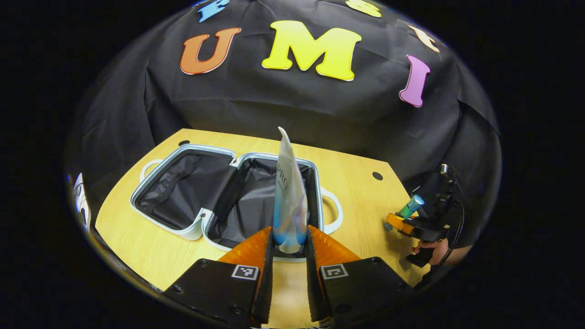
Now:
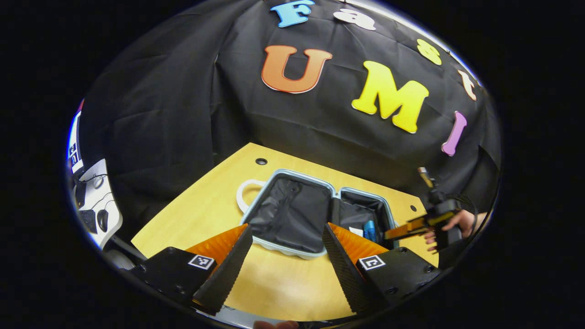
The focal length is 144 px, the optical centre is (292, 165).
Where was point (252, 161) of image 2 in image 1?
[175, 145]
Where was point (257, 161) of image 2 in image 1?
[180, 143]
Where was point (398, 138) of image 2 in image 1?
[331, 89]
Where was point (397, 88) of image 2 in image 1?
[315, 38]
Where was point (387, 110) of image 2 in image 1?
[306, 60]
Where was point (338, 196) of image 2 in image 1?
[236, 164]
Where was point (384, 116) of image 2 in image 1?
[303, 67]
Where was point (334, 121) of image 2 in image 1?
[246, 86]
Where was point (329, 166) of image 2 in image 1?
[256, 136]
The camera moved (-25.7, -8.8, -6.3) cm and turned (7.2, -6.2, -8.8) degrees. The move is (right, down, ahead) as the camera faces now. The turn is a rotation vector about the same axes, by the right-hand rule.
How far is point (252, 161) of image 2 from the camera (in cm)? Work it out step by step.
Match in image 1: (175, 145)
Lens distortion: too large to triangulate
Depth: about 60.5 cm
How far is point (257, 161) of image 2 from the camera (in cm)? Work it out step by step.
Match in image 1: (180, 143)
Lens distortion: too large to triangulate
Depth: about 62.0 cm
